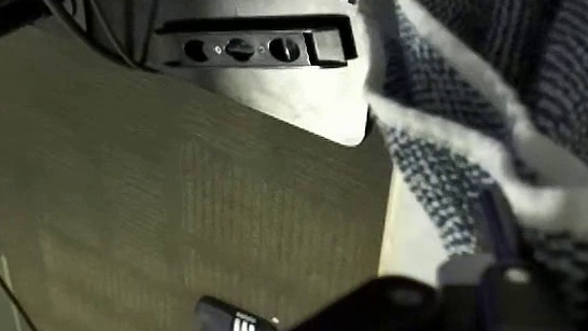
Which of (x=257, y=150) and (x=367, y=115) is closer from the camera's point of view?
(x=367, y=115)

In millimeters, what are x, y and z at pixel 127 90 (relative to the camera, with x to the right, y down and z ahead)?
(-419, -194, 2082)

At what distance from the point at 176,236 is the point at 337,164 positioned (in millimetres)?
670

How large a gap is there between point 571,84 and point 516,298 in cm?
7.1

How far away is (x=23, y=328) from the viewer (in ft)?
10.378

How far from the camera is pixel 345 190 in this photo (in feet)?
6.037

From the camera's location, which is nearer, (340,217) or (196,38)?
(196,38)

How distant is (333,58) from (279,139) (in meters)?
1.232

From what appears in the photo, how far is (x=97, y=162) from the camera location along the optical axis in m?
2.310

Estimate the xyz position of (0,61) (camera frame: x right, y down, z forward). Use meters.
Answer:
(-0.813, -0.292, 2.329)

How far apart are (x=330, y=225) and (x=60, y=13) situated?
4.096ft

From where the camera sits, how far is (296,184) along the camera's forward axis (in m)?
1.920

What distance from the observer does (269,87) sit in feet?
2.357

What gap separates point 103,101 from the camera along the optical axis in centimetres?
216.2

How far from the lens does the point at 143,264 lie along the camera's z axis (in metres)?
2.452

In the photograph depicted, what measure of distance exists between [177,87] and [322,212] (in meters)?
0.469

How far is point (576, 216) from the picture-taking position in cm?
14.3

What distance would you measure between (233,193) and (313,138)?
13.53 inches

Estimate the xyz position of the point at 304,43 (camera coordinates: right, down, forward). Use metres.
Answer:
(0.009, -0.101, 0.655)

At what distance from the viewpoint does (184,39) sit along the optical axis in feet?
2.400
